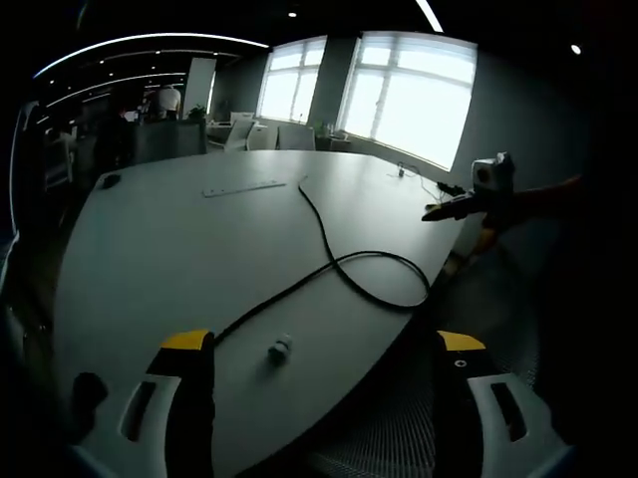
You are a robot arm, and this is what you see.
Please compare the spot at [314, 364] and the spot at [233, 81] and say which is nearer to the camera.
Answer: spot at [314, 364]
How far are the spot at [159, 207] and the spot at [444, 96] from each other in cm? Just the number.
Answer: 278
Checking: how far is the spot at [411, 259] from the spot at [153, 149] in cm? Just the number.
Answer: 123
